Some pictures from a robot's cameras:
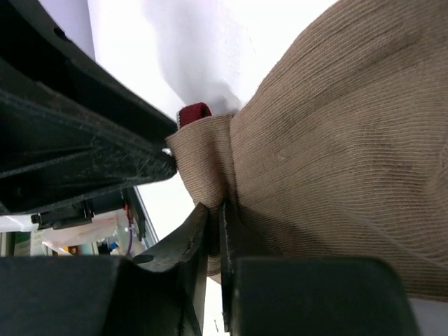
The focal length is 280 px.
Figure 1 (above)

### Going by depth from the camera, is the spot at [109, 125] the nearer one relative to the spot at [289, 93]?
No.

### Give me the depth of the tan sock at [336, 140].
Roughly 8.3 centimeters.

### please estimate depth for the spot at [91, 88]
Roughly 14.0 centimeters.

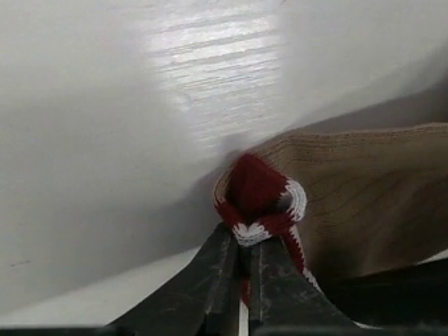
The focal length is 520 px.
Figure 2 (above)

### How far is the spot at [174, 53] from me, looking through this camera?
Roughly 12.3 centimeters.

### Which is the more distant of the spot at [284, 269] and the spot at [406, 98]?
The spot at [406, 98].

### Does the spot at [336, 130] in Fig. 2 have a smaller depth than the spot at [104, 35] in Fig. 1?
Yes.

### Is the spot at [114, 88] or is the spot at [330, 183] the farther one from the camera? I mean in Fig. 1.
The spot at [114, 88].

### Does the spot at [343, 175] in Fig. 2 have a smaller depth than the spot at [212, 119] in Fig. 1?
No.

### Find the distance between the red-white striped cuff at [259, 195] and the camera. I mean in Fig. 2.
Roughly 13.9 centimeters.

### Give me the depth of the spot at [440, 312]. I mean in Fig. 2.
Roughly 14.4 centimeters.

